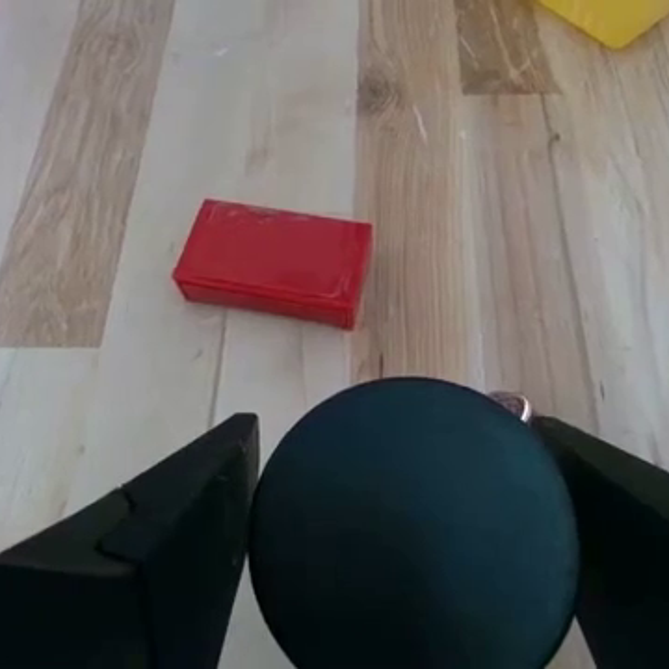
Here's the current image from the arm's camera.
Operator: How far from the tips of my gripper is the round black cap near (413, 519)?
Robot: ~28 mm
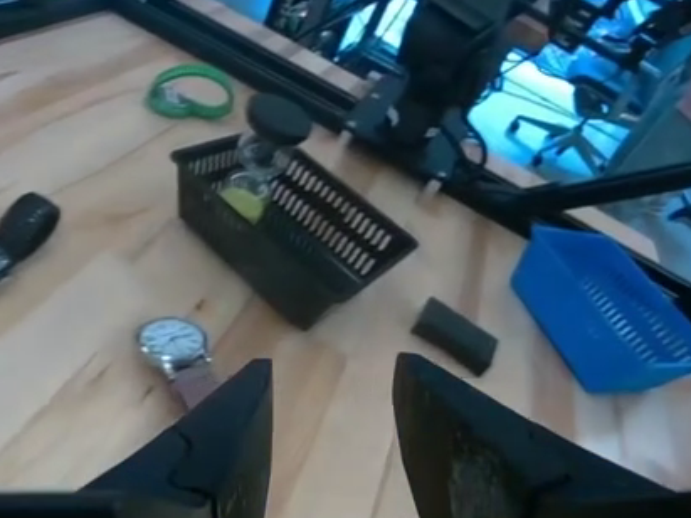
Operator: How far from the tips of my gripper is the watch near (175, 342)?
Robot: ~209 mm
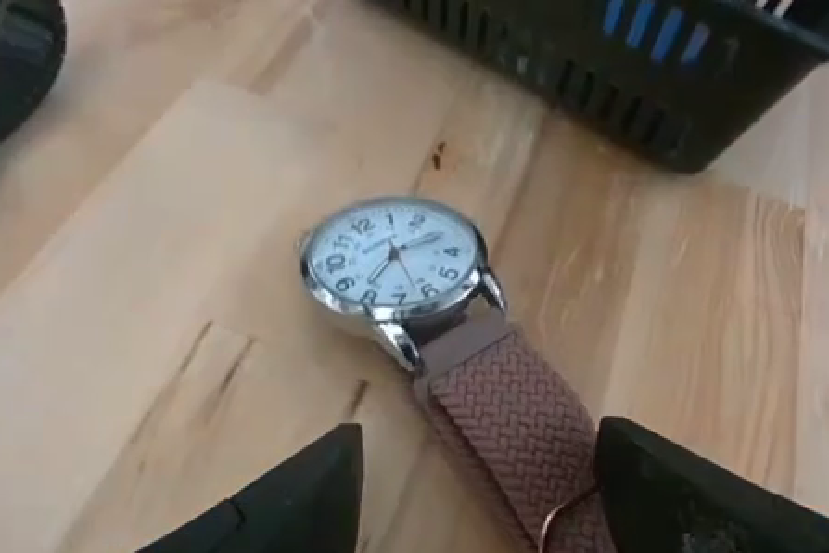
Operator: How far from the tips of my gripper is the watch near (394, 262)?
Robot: ~42 mm
